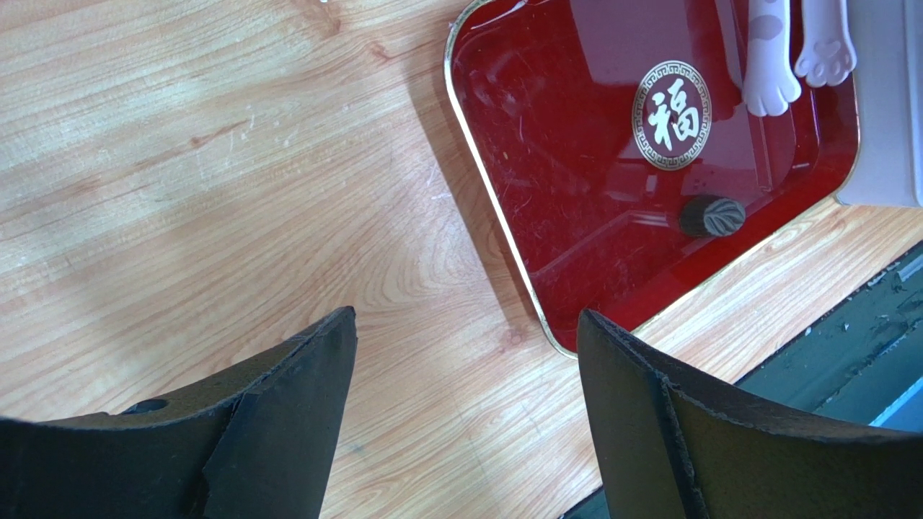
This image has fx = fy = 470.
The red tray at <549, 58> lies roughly 13.3 centimetres from the fingertips.
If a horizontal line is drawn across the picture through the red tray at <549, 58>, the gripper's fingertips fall below it.
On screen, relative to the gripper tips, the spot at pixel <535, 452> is lower.
